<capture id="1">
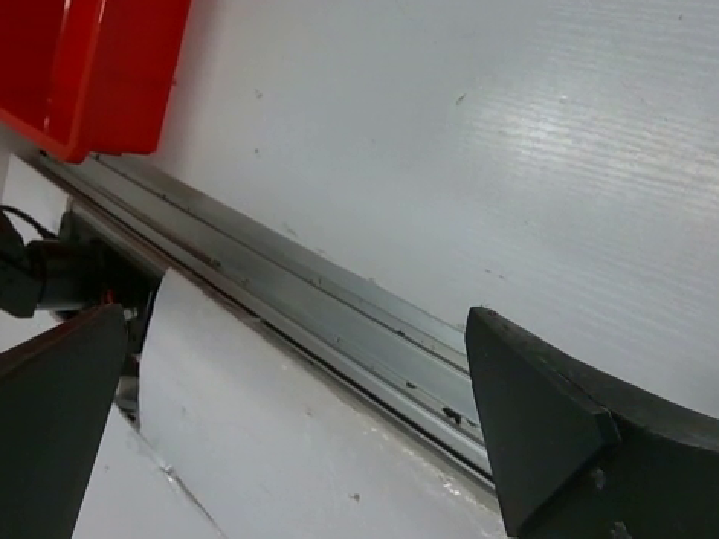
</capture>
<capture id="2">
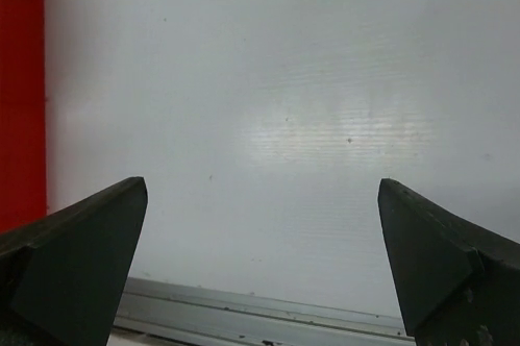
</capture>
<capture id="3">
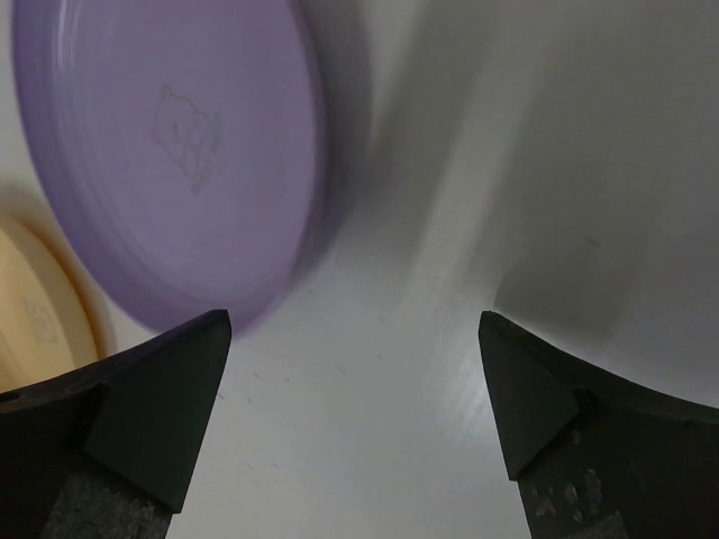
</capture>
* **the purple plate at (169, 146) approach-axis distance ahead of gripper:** 4.2 inches
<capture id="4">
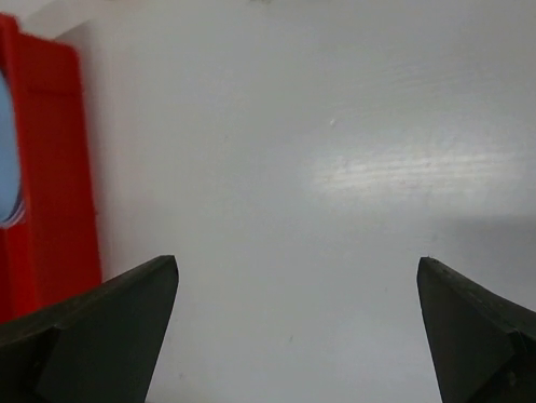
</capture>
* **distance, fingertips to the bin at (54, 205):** 15.7 inches
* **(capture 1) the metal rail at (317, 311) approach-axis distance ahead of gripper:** 5.1 inches
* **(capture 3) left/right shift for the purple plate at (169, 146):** Left by 3.8 inches
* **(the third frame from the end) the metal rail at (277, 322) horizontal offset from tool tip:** Right by 0.3 inches
